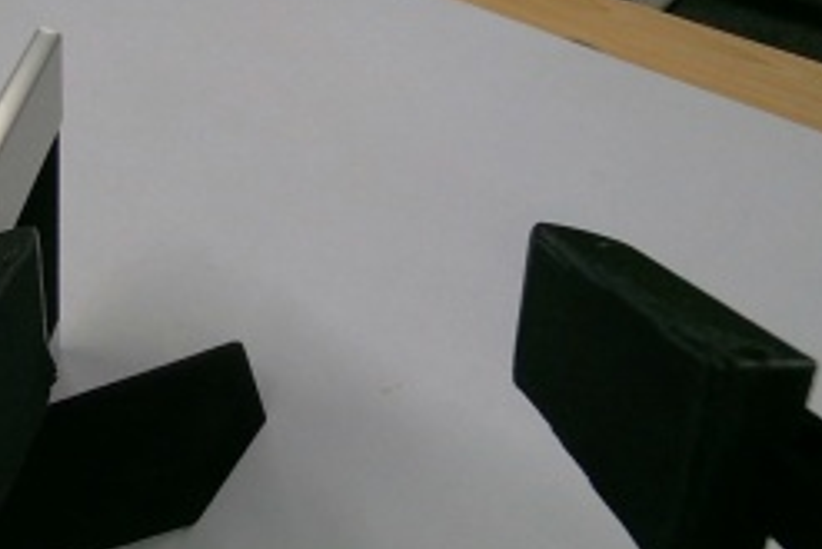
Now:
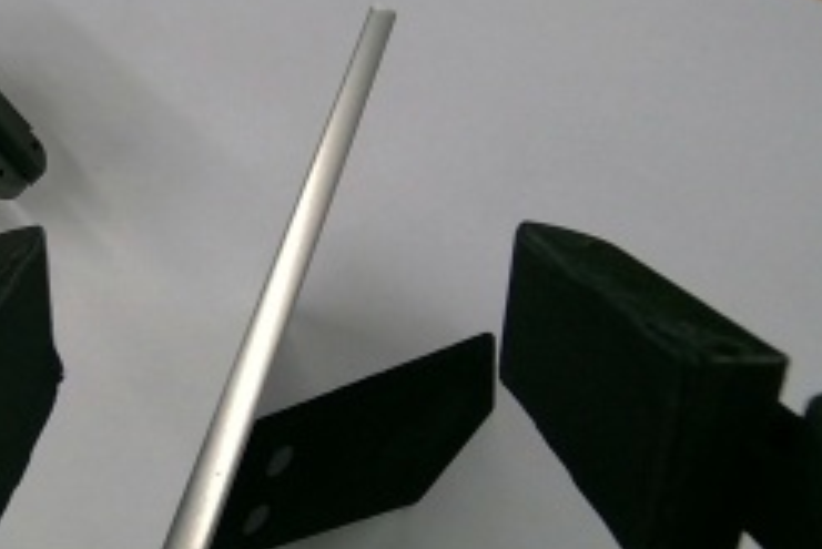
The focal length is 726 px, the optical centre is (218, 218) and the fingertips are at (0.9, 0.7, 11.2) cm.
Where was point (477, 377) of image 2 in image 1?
[236, 387]
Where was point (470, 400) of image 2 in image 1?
[235, 412]
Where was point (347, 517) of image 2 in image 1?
[115, 547]
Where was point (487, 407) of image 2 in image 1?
[258, 419]
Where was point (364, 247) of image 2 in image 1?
[143, 278]
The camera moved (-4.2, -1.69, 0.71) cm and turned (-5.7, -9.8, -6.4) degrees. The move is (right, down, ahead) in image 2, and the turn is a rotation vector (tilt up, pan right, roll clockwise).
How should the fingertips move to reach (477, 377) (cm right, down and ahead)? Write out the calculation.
In image 1: (236, 387)
Lens distortion: small
Corrected for the turn = (236, 387) rotated by (5.7, 9.8, 6.4) degrees = (345, 322)
Shift in x = 345 - 477 = -132 px
Pixels from centre = 345 - 218 = 127 px
Depth = (focal length * move right - pixels from centre * move ahead) / shift = (726 * (-4.2) - 127 * 0.71) / (-132) = (-3049.2 - 90.17) / (-132) = -3139.37 / (-132) = 23.8 cm
Right of the camera = (x - centre x) * depth / focal length = (477 - 218) * 23.8 / 726 = 8.5 cm
Down from the camera = (y - centre y) * depth / focal length = (377 - 218) * 23.8 / 726 = 5.2 cm
Offset = (right, down, depth) - fingertips = (8.5, 5.2, 23.8) - (0.9, 0.7, 11.2) = (7.6, 4.5, 12.6) cm
Between the fingers? no
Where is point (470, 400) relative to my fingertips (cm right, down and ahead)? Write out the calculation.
In image 1: (235, 412)
Lens distortion: small
Corrected for the turn = (235, 412) rotated by (5.7, 9.8, 6.4) degrees = (341, 346)
Shift in x = 341 - 470 = -129 px
Pixels from centre = 341 - 218 = 123 px
Depth = (focal length * move right - pixels from centre * move ahead) / shift = (726 * (-4.2) - 123 * 0.71) / (-129) = (-3049.2 - 87.33) / (-129) = -3136.53 / (-129) = 24.3 cm
Right of the camera = (x - centre x) * depth / focal length = (470 - 218) * 24.3 / 726 = 8.4 cm
Down from the camera = (y - centre y) * depth / focal length = (400 - 218) * 24.3 / 726 = 6.1 cm
Offset = (right, down, depth) - fingertips = (8.4, 6.1, 24.3) - (0.9, 0.7, 11.2) = (7.5, 5.4, 13.1) cm
Between the fingers? no
